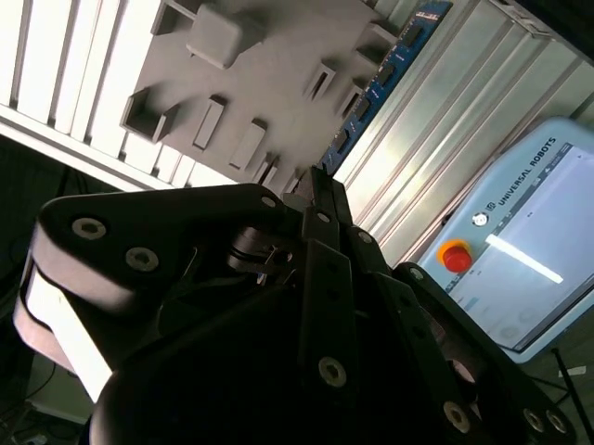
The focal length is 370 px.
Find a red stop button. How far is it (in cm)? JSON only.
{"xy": [457, 259], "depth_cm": 40.2}
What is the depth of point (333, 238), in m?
0.114
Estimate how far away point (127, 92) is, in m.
0.377
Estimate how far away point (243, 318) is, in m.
0.075
